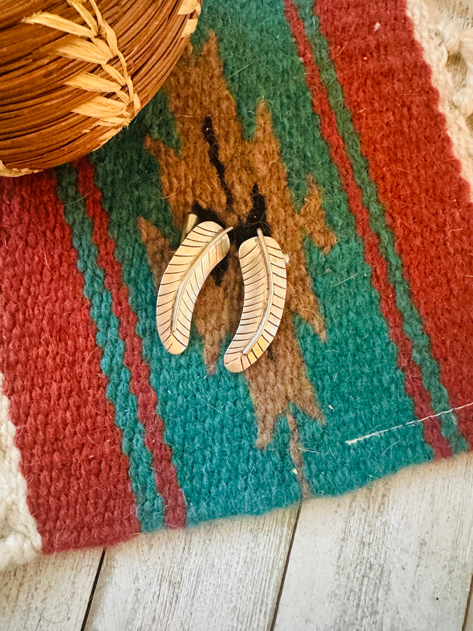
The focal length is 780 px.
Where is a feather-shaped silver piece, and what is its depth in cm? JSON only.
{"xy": [258, 301], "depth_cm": 23.2}
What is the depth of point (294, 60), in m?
0.245
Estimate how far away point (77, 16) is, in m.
0.174
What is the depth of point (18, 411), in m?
0.229
